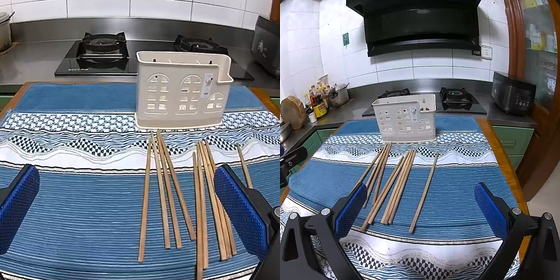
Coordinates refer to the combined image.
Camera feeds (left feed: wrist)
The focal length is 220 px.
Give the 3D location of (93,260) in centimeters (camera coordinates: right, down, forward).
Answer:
(-5.4, 15.2, 23.6)

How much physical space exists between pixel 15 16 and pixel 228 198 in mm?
1259

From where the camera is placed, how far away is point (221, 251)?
0.245 m

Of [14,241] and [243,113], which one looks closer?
[14,241]

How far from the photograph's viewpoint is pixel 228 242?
254 millimetres

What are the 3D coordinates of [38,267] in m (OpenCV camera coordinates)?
(-0.120, 0.165, 0.215)

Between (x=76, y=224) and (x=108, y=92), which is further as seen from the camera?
(x=108, y=92)

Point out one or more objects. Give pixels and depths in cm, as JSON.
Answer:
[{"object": "holder", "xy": [183, 91], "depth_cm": 38.7}, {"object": "cloth", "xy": [68, 212], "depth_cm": 28.5}]

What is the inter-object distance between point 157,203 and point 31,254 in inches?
7.48

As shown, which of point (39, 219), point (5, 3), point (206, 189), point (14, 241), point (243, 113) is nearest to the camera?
point (14, 241)

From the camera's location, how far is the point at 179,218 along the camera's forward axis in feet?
0.952

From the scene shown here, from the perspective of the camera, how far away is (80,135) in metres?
0.408

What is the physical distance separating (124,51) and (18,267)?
79.6 cm

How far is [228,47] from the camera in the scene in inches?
41.45

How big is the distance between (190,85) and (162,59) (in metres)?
0.078

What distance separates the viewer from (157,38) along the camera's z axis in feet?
3.371

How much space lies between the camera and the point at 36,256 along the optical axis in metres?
0.225

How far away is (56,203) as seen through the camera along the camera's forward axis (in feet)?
0.957
